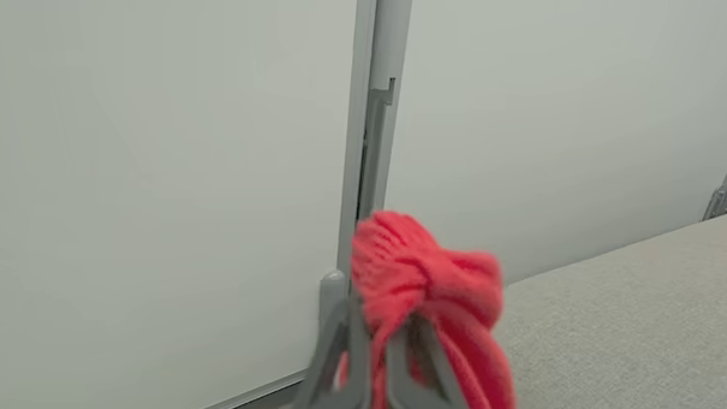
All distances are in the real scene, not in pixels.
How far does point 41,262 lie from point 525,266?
79.6 centimetres

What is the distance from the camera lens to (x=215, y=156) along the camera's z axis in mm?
650

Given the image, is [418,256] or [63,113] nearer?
[418,256]

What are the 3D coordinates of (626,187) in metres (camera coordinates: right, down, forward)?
(0.529, -0.035, 1.163)

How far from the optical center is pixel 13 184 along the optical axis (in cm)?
54.5

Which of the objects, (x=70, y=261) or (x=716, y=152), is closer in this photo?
(x=70, y=261)

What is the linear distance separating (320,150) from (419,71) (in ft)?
0.532

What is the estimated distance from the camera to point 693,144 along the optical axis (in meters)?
1.245

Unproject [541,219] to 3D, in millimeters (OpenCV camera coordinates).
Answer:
(320, 27, 1044)

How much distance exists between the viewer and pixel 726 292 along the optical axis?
1.908ft

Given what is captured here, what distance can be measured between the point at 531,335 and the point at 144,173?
1.356ft

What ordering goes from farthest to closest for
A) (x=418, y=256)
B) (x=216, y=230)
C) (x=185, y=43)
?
(x=216, y=230) > (x=185, y=43) > (x=418, y=256)

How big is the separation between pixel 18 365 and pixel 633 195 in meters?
1.104

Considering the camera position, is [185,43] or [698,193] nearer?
[185,43]

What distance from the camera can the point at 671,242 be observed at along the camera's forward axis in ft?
2.421

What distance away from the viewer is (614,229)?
47.65 inches

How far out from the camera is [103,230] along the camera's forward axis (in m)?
0.607

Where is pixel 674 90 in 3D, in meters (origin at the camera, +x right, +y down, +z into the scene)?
(0.589, -0.215, 1.105)

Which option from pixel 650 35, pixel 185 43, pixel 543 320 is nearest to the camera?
pixel 543 320

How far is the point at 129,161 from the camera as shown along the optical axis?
1.963 ft

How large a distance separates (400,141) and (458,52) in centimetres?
13.4

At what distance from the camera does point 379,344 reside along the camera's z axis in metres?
0.085

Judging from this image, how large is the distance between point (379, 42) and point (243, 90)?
7.02 inches
